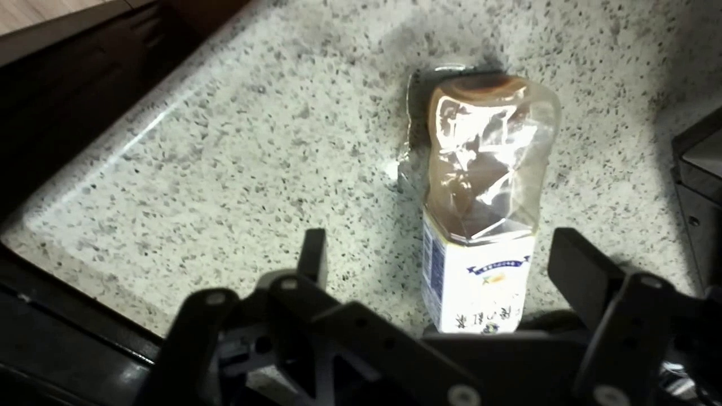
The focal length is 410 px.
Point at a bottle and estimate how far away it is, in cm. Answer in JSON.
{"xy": [494, 111], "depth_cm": 20.8}
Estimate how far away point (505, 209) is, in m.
0.23
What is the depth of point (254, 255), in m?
0.27
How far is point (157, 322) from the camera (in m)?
0.28
